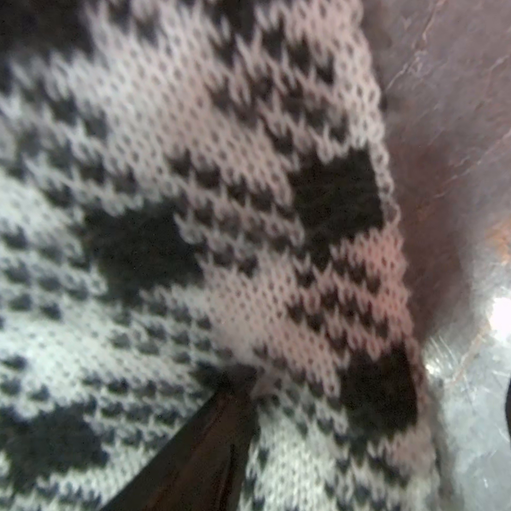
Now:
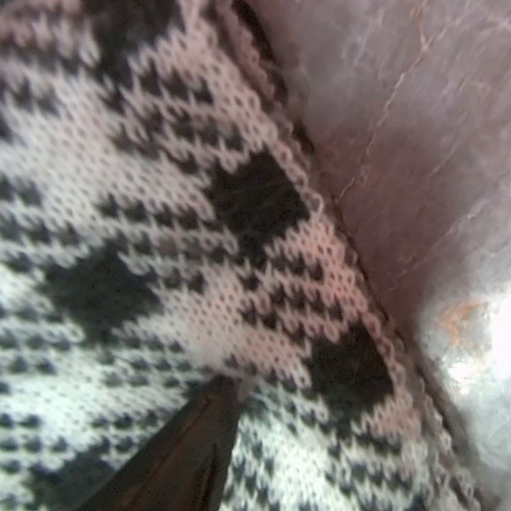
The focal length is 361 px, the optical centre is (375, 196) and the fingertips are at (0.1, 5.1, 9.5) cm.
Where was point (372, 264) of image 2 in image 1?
[419, 168]
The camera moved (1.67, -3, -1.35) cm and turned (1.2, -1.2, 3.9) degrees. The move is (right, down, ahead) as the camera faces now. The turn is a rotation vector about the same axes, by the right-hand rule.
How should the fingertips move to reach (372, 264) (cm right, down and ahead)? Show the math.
Match in image 1: (419, 168)
Lens distortion: small
With the camera's turn undone = (419, 168) rotated by (-1.2, 1.2, -3.9) degrees = (425, 172)
Disparity in y = 172 - 264 = -92 px
Pixels from centre = 172 - 196 = -24 px
Depth = (focal length × move down - pixels from centre × move ahead) / disparity = (361 × (-3) - (-24) × (-1.35)) / (-92) = (-1083 - 32.4) / (-92) = -1115.4 / (-92) = 12.1 cm
Right of the camera ≈ -0.1 cm
Down from the camera ≈ 2.1 cm
Offset = (right, down, depth) - fingertips = (-0.1, 2.1, 12.1) - (0.1, 5.1, 9.5) = (-0.2, -3.0, 2.6) cm
Would closing now pinch that exact spot? no
